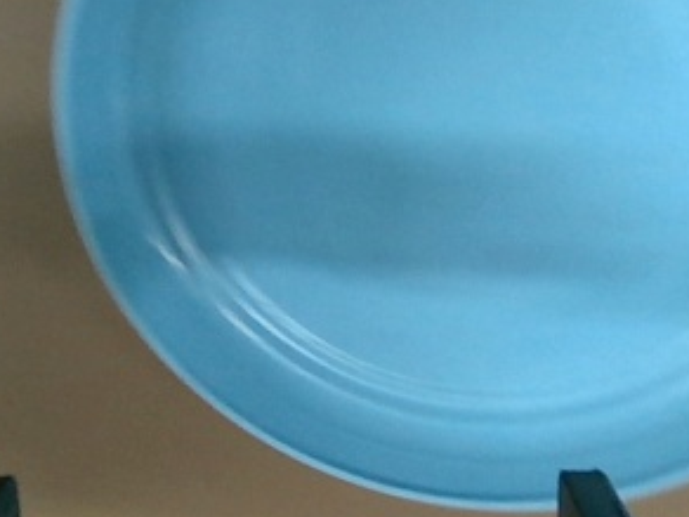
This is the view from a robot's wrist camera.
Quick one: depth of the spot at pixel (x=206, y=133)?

~0.228 metres

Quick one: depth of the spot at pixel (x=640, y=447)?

~0.240 metres

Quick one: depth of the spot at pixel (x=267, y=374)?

~0.252 metres

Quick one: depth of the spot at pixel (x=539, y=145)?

~0.217 metres

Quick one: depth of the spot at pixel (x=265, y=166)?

~0.232 metres

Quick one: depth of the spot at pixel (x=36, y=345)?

~0.283 metres

